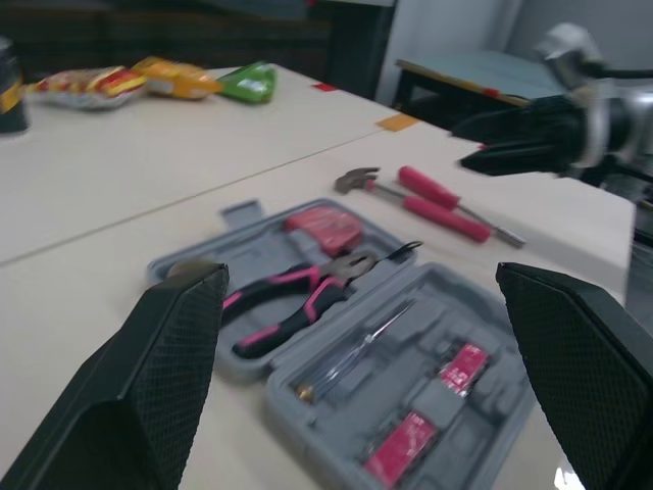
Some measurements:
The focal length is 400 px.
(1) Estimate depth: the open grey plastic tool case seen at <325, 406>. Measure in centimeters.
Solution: Approximately 22.2 centimeters.
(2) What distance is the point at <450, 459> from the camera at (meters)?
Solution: Approximately 0.214 meters.
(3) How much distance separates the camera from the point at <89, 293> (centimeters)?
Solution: Approximately 27.0 centimeters.
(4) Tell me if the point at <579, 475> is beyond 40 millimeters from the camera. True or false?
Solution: True.
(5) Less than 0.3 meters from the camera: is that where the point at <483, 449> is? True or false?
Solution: True.
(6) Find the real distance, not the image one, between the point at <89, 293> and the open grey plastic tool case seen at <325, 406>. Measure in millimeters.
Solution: Approximately 177 millimeters.
